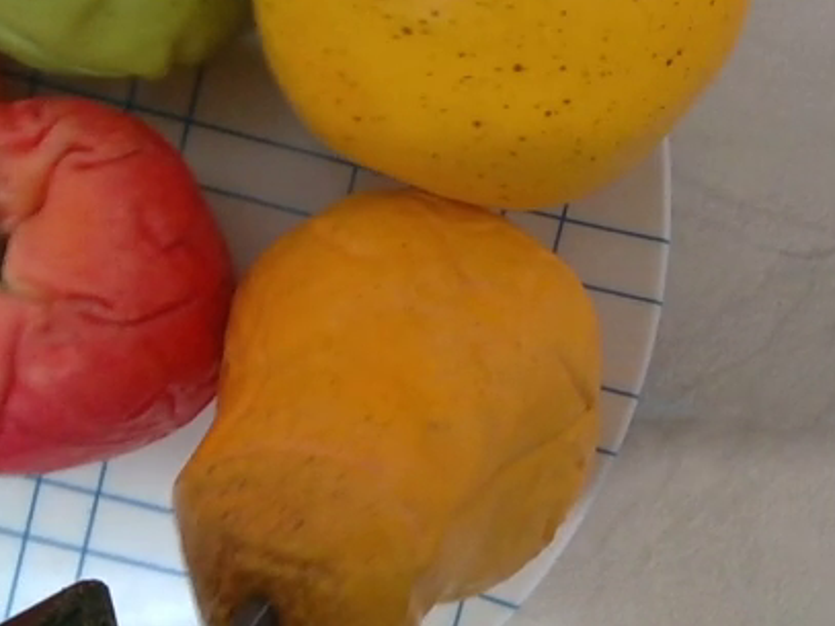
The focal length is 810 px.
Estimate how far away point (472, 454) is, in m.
0.107
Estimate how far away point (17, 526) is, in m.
0.166
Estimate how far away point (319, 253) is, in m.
0.121
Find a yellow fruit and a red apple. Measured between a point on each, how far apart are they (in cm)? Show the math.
Yellow fruit: at (503, 15), depth ≈ 9.8 cm
Red apple: at (31, 282), depth ≈ 11.2 cm
Gap in the image plane ≈ 7.3 cm
Depth gap = 11.2 - 9.8 = 1.4 cm
Straight-line distance = √(gap in the image plane² + depth gap²) = √(7.3² + 1.4²) = 7.4 cm
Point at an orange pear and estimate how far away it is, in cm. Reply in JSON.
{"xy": [390, 425], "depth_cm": 10.1}
